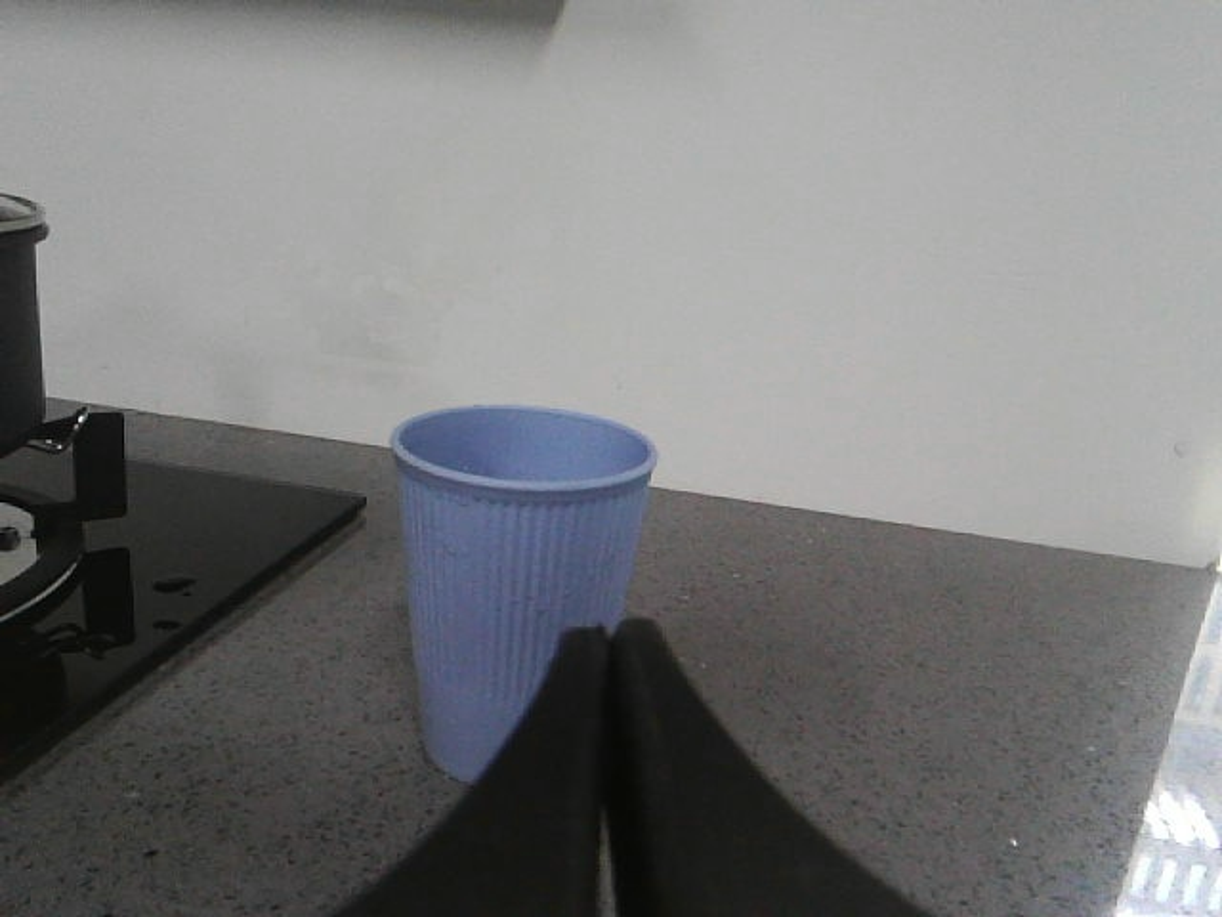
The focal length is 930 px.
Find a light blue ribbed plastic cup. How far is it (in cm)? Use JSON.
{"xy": [524, 497], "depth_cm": 25.1}
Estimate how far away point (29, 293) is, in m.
0.357
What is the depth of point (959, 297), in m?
0.532
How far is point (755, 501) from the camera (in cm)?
58.3
